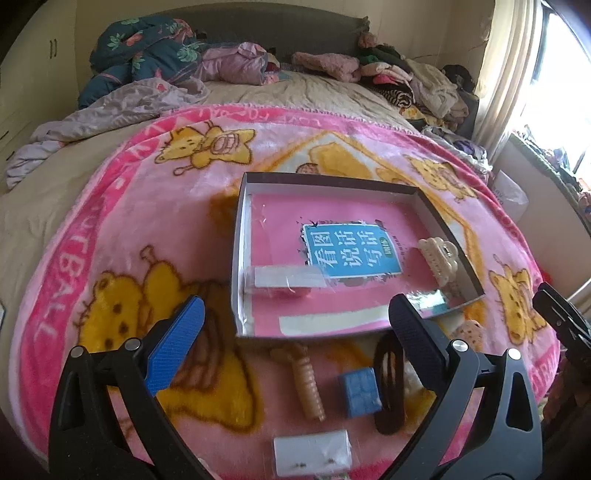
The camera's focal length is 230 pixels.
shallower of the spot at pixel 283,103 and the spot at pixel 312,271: the spot at pixel 312,271
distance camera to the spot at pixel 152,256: 231mm
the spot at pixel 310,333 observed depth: 203mm
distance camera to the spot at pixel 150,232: 253mm
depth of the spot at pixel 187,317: 90mm
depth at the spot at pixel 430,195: 418mm
